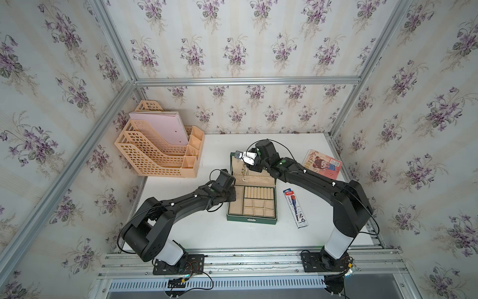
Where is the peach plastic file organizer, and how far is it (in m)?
(141, 146), 0.953 m
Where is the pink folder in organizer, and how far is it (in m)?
(171, 130), 0.970 m
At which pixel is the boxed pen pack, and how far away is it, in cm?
(300, 221), 85.0 cm
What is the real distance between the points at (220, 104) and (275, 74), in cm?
36.2
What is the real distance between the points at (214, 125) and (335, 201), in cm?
91.2
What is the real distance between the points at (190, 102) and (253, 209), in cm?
71.6
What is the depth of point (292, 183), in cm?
61.2
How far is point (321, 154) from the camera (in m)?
1.123
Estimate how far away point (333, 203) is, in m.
0.472
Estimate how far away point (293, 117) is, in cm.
119.4
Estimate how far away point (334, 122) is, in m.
1.210
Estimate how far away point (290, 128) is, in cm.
125.5
